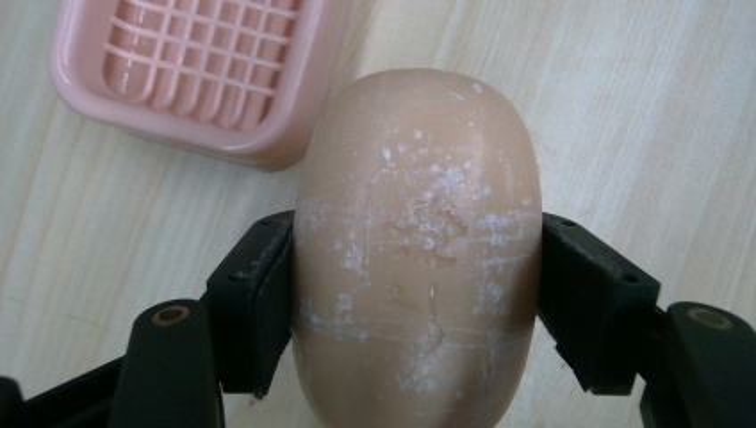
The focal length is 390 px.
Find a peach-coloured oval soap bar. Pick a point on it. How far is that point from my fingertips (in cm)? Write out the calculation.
Where the fingertips would meet: at (411, 240), depth ≈ 11.4 cm
Peach-coloured oval soap bar: at (418, 222), depth ≈ 7.4 cm
Ahead = object depth - fingertip depth = 7.4 - 11.4 = -4.0 cm
Right of the fingertips ≈ -0.2 cm
Down from the fingertips ≈ -0.6 cm
Distance = sqrt(ahead^2 + right^2 + down^2) = sqrt((-4.0)^2 + (-0.2)^2 + (-0.6)^2) = 4.0 cm
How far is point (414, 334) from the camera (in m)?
0.07
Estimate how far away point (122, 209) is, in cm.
15.7
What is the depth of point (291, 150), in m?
0.14
